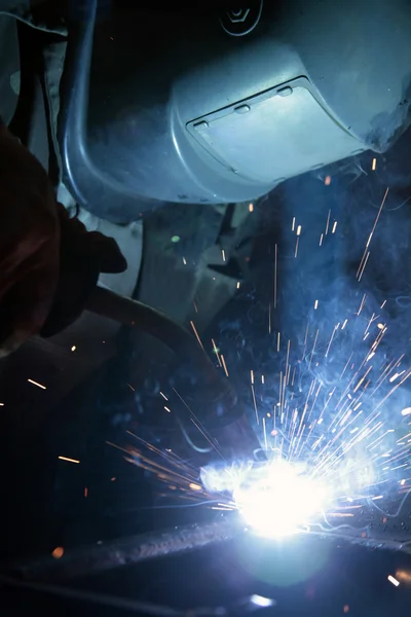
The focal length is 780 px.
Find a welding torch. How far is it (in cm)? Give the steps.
Pixel: (193, 356)
Edge pixels: (99, 286), (257, 448)
Apparent size = sqrt((257 - 99)**2 + (448 - 286)**2) = 226 px
Actual size ~ 18.0 cm
Distance = focal length * actual size / apparent size = 780 * 18.0 / 226 = 62.1 cm
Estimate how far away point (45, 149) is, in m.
0.64
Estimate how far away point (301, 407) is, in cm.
83.7
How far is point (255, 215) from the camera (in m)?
0.81
